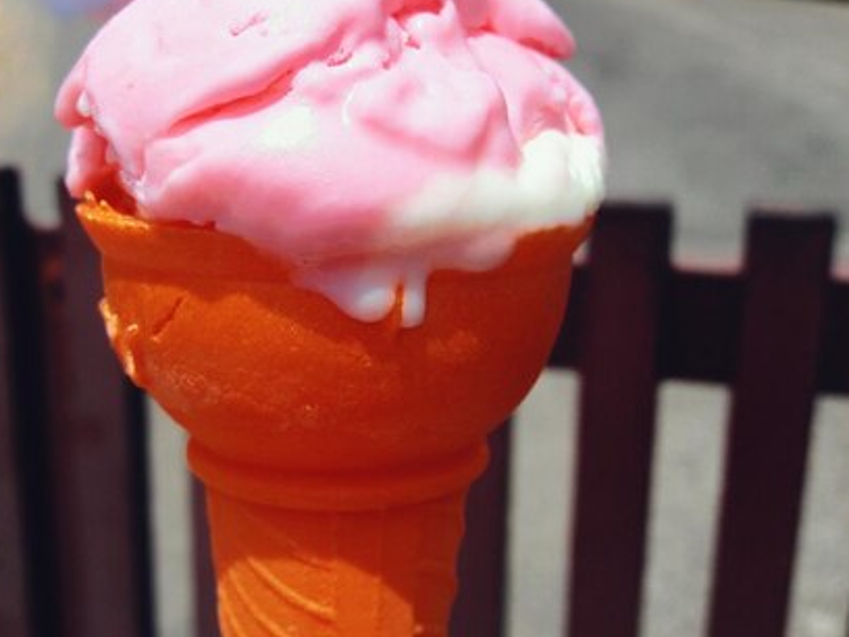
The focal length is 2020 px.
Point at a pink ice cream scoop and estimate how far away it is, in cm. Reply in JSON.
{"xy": [340, 109], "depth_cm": 23.3}
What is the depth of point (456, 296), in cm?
23.8
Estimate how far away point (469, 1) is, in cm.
24.9
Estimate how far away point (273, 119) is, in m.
0.233
